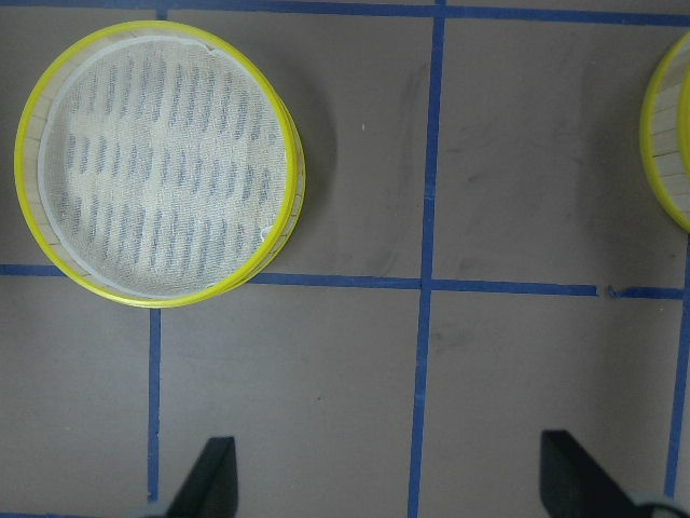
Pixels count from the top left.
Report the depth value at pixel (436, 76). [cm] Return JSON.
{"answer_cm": 43.5}
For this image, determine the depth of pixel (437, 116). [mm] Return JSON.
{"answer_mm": 437}
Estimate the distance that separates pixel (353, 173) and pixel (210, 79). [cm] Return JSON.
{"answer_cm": 14.0}
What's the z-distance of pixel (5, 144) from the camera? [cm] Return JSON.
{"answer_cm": 44.0}
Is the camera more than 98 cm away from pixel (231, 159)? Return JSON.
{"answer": false}
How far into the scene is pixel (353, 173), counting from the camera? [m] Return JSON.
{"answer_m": 0.442}
